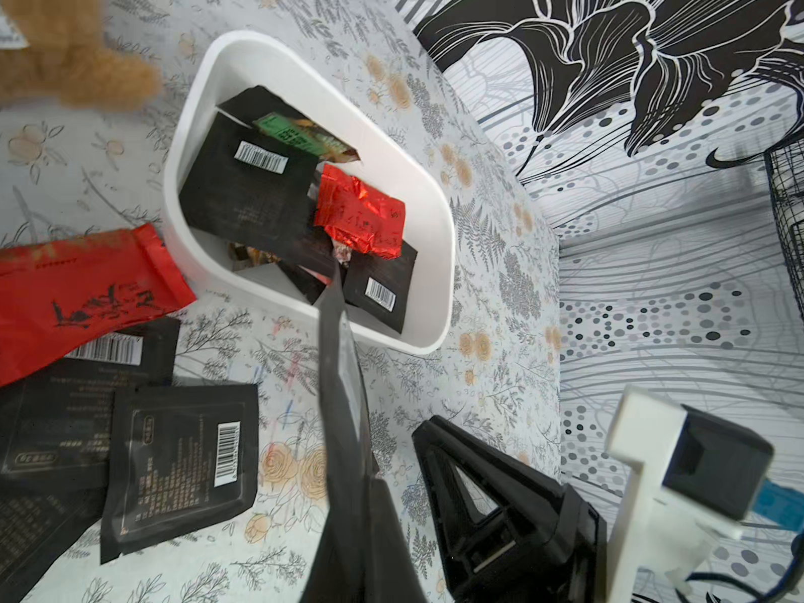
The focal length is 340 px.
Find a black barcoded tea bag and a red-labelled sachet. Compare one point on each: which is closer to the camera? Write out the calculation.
Black barcoded tea bag: at (184, 450), depth ≈ 19.7 cm
Red-labelled sachet: at (362, 216), depth ≈ 27.9 cm
Comparison: 19.7 < 27.9
Answer: black barcoded tea bag
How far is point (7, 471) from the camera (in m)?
0.144
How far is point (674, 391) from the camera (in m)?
0.563
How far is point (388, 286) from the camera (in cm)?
31.9
